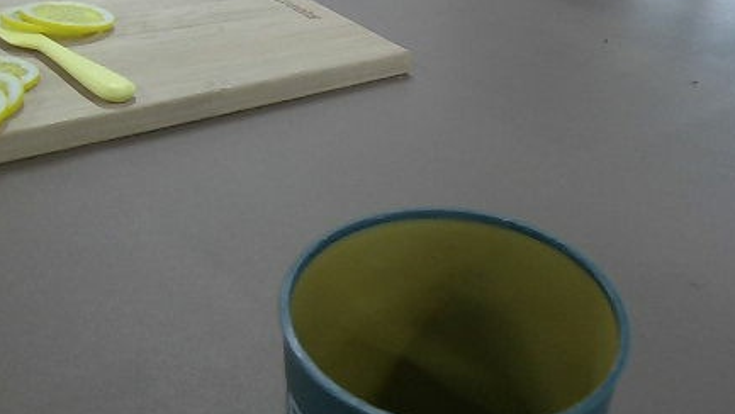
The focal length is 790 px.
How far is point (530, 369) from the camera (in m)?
0.224
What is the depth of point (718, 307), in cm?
35.9
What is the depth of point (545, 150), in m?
0.479
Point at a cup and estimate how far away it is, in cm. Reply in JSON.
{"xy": [455, 345], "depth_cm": 23.4}
